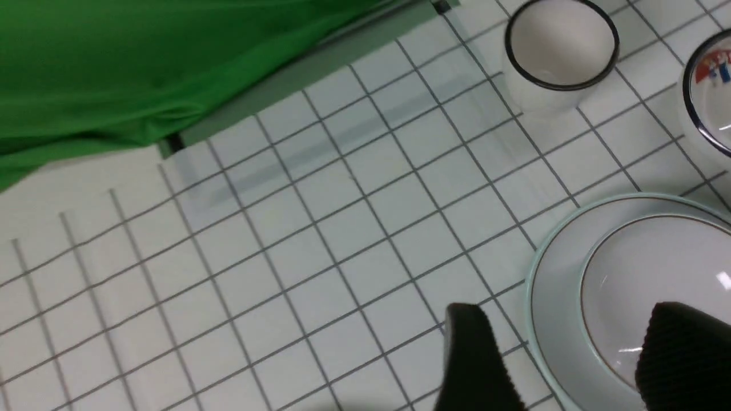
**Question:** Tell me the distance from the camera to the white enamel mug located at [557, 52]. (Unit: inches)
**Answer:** about 14.2 inches

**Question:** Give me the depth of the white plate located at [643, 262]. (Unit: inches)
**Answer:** about 13.9 inches

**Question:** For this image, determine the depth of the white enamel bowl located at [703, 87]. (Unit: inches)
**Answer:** about 14.3 inches

